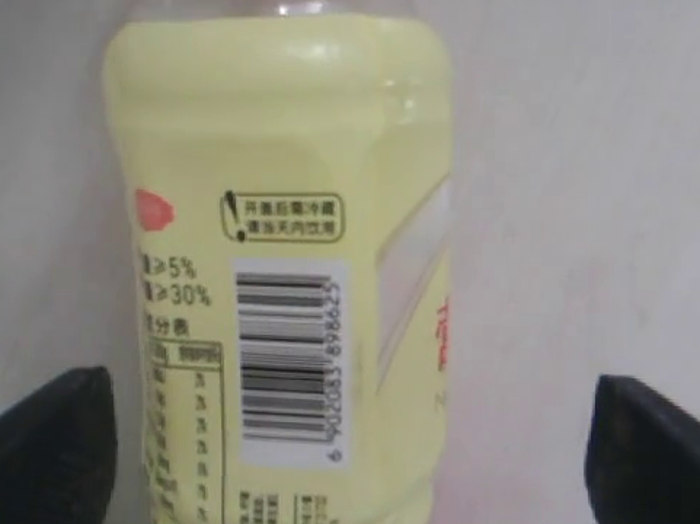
**Question:** Distance between end-effector fingertips and the bottle at (278, 80), in inches?
**Answer:** 2.3 inches

